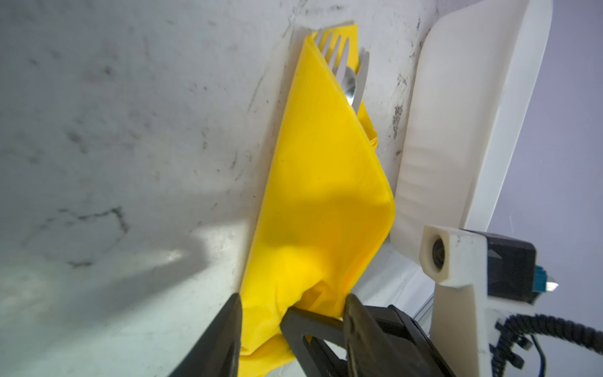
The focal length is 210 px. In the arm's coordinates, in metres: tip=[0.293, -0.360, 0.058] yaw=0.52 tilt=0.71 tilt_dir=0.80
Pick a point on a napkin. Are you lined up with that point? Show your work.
Napkin: pixel (319, 195)
Going straight down, the gripper lands at: (254, 268)
Error right in the image ≈ 0.030 m
Error up in the image ≈ 0.039 m
Image right, in the arm's axes = (cos(yaw), sin(yaw)) = (cos(0.52), sin(0.52)) = (0.868, 0.497)
Image up, in the arm's axes = (-sin(yaw), cos(yaw)) = (-0.497, 0.868)
Move = error right × image right + error up × image up = 0.030 × (0.868, 0.497) + 0.039 × (-0.497, 0.868) = (0.007, 0.049) m
New position = tip + move = (0.293, -0.360) + (0.007, 0.049) = (0.300, -0.311) m
Length of the move = √(0.007² + 0.049²) = 0.049 m
Lined up (within 0.02 m)? 0.049 ≥ 0.02, so no
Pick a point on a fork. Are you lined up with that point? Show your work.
Fork: pixel (343, 62)
Going straight down, the gripper lands at: (254, 268)
Error right in the image ≈ 0.055 m
Error up in the image ≈ 0.104 m
Image right, in the arm's axes = (cos(yaw), sin(yaw)) = (cos(0.52), sin(0.52)) = (0.868, 0.497)
Image up, in the arm's axes = (-sin(yaw), cos(yaw)) = (-0.497, 0.868)
Move = error right × image right + error up × image up = 0.055 × (0.868, 0.497) + 0.104 × (-0.497, 0.868) = (-0.004, 0.118) m
New position = tip + move = (0.293, -0.360) + (-0.004, 0.118) = (0.289, -0.242) m
Length of the move = √((-0.004)² + 0.118²) = 0.118 m
Lined up (within 0.02 m)? 0.118 ≥ 0.02, so no
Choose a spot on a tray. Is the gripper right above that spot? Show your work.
Tray: pixel (457, 114)
Going straight down, the gripper lands at: (254, 268)
Error right in the image ≈ 0.154 m
Error up in the image ≈ 0.080 m
Image right, in the arm's axes = (cos(yaw), sin(yaw)) = (cos(0.52), sin(0.52)) = (0.868, 0.497)
Image up, in the arm's axes = (-sin(yaw), cos(yaw)) = (-0.497, 0.868)
Move = error right × image right + error up × image up = 0.154 × (0.868, 0.497) + 0.080 × (-0.497, 0.868) = (0.094, 0.146) m
New position = tip + move = (0.293, -0.360) + (0.094, 0.146) = (0.387, -0.214) m
Length of the move = √(0.094² + 0.146²) = 0.174 m
Lined up (within 0.02 m)? 0.174 ≥ 0.02, so no
